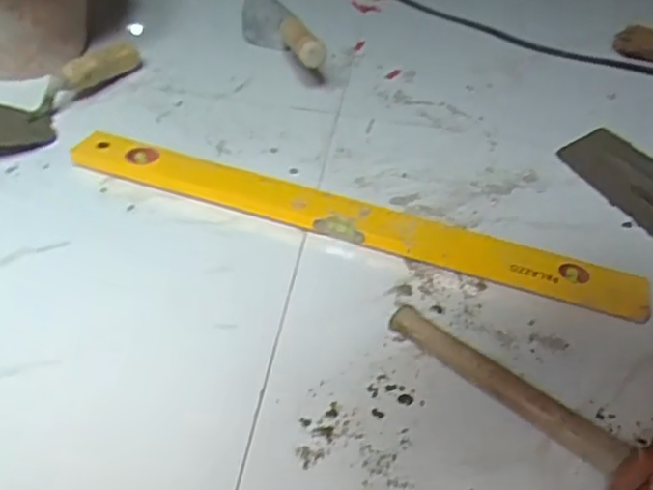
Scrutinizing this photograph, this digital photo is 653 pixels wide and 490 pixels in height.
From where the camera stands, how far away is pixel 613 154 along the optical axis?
786mm

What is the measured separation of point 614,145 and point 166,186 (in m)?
0.545

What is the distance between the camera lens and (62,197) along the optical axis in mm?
682

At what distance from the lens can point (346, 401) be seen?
1.694 feet

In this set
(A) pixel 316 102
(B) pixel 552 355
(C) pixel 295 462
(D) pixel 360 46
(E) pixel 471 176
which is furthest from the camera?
(D) pixel 360 46

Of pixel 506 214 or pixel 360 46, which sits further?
pixel 360 46

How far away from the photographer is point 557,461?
1.591 ft

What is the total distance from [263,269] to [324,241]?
0.068m

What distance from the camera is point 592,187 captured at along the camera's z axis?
2.434ft

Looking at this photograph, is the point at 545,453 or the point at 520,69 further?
the point at 520,69

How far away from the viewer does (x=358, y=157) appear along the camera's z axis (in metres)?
0.752

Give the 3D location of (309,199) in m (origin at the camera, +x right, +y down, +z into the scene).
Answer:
(-0.016, -0.046, 0.658)

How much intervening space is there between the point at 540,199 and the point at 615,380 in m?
0.249

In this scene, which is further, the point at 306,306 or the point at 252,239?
the point at 252,239

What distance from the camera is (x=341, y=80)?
0.878 m

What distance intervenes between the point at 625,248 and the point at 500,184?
155 millimetres

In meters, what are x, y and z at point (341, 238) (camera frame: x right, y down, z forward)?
(0.015, -0.007, 0.646)

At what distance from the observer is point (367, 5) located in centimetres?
109.6

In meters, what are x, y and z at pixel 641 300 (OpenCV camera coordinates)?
(0.297, 0.052, 0.587)

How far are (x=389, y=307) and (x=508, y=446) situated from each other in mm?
162

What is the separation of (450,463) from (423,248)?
212 millimetres

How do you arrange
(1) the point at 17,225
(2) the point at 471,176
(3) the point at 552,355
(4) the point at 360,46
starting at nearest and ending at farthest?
(3) the point at 552,355
(1) the point at 17,225
(2) the point at 471,176
(4) the point at 360,46

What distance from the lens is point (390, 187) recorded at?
716 millimetres
